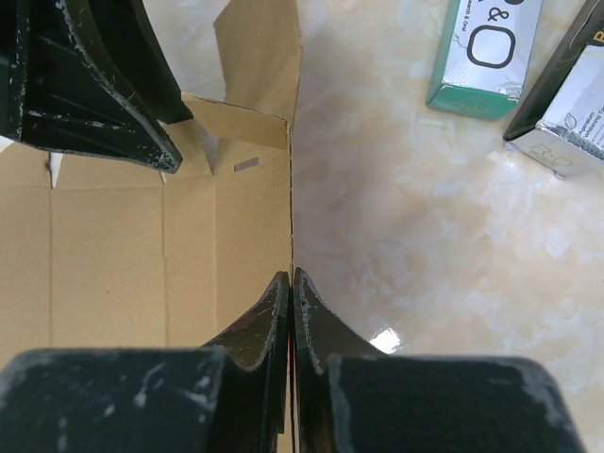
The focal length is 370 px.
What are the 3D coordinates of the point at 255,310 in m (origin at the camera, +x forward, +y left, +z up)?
(0.103, 0.013, -0.022)

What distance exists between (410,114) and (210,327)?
7.98 inches

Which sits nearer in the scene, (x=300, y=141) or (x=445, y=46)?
(x=445, y=46)

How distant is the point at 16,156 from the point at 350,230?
0.855 ft

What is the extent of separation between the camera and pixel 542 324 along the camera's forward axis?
0.245m

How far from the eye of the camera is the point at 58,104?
176 millimetres

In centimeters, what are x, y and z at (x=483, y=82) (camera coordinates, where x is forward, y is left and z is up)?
(21.2, -10.5, 8.5)

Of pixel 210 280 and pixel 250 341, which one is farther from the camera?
pixel 210 280

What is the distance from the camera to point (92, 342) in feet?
0.890

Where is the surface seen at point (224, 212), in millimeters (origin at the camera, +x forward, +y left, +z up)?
(251, 53, 11)

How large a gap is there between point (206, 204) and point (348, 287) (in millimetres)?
116

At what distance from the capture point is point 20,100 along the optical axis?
0.162 meters

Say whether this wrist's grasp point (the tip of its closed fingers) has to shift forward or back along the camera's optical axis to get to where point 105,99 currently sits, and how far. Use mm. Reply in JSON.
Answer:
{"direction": "forward", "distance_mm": 28}

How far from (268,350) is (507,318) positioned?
228mm

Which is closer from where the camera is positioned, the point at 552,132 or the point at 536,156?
the point at 552,132

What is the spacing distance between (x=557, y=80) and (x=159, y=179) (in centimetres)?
26.7

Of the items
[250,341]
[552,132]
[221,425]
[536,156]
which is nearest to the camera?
[221,425]

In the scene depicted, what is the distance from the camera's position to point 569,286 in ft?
0.801

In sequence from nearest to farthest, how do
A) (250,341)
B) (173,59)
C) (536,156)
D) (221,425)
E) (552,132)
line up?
(221,425)
(250,341)
(552,132)
(536,156)
(173,59)

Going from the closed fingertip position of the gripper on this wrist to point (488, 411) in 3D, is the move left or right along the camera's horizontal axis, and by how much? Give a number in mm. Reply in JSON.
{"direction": "right", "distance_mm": 20}

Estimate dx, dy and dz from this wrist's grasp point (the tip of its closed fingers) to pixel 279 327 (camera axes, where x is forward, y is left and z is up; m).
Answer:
(-0.057, 0.002, -0.004)

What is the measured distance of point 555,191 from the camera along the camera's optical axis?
0.808 ft

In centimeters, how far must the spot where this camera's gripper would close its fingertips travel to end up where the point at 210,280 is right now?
12.7

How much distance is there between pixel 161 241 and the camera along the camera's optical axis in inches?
10.56

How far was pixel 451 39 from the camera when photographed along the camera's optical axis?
216 millimetres

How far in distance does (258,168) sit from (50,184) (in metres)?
0.176

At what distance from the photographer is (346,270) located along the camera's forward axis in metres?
0.259
